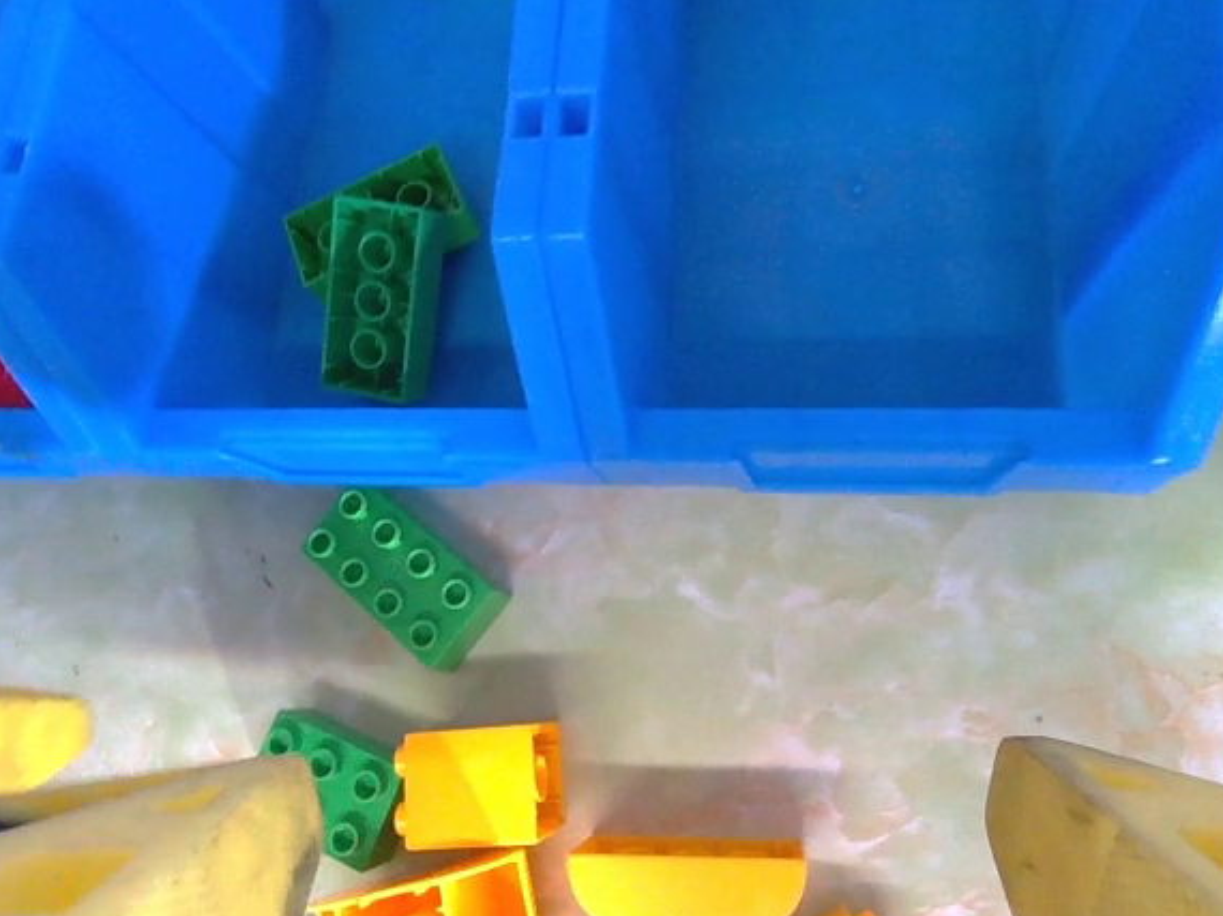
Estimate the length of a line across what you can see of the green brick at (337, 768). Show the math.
Physical size ≈ 5.2 cm
Opposite edges: (301, 711), (391, 852)
Size in pixels = √((391 - 301)² + (852 - 711)²) = 167 px
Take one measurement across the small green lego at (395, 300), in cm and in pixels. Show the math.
Physical size ≈ 3.6 cm
Opposite edges: (327, 294), (436, 304)
Size in pixels = √((436 - 327)² + (304 - 294)²) = 109 px
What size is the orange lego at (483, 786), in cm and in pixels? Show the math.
Physical size ≈ 4.8 cm
Opposite edges: (404, 790), (563, 783)
Size in pixels = √((563 - 404)² + (790 - 783)²) = 159 px
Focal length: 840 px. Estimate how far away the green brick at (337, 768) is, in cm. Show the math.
Distance from the camera = focal length · physical size / size in pixels = 840 · 5.2 / 167 = 26.2 cm
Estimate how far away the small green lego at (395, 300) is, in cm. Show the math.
Distance from the camera = focal length · physical size / size in pixels = 840 · 3.6 / 109 = 27.7 cm
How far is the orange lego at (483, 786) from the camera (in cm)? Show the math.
Distance from the camera = focal length · physical size / size in pixels = 840 · 4.8 / 159 = 25.4 cm
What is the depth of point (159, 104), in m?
0.261
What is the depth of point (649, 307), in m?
0.246
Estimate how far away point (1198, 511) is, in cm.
24.8
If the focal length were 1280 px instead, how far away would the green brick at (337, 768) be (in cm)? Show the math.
Distance from the camera = focal length · physical size / size in pixels = 1280 · 5.2 / 167 = 39.9 cm
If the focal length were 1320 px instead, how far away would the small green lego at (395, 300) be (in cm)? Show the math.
Distance from the camera = focal length · physical size / size in pixels = 1320 · 3.6 / 109 = 43.6 cm
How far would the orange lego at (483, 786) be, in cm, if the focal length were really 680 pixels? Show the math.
Distance from the camera = focal length · physical size / size in pixels = 680 · 4.8 / 159 = 20.5 cm
